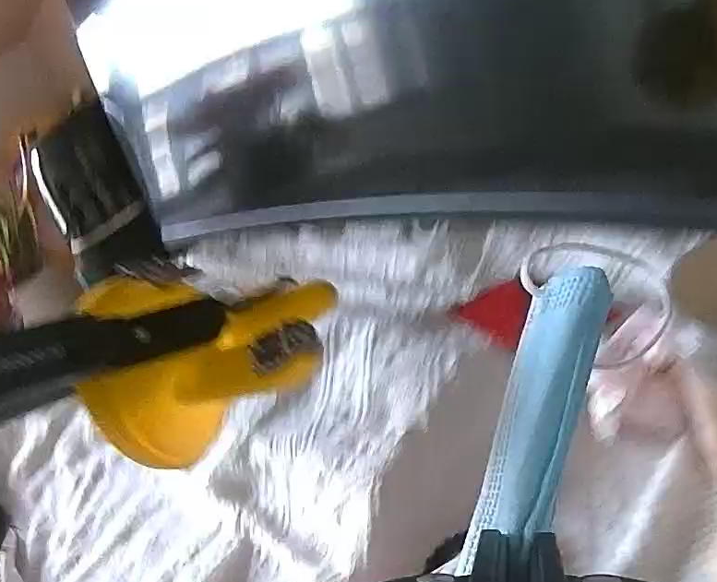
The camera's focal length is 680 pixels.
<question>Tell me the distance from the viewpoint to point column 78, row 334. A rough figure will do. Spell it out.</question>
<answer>twenty-one centimetres</answer>
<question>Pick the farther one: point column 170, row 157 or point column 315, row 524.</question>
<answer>point column 170, row 157</answer>
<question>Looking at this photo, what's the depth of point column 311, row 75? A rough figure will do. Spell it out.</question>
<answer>fifty centimetres</answer>
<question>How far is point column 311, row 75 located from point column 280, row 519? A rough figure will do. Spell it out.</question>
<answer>thirty-two centimetres</answer>
